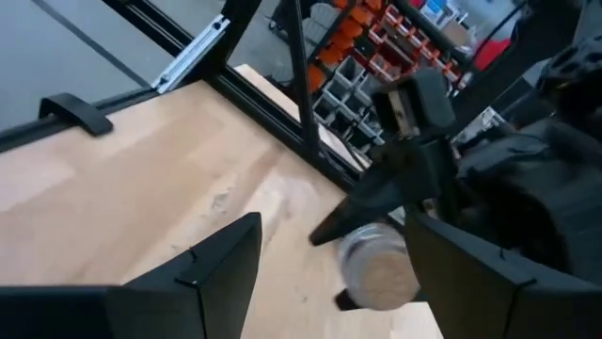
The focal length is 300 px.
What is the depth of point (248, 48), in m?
3.089
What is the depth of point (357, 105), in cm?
206.5
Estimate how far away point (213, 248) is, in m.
0.075
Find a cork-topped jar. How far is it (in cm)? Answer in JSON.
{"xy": [377, 268], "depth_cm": 14.9}
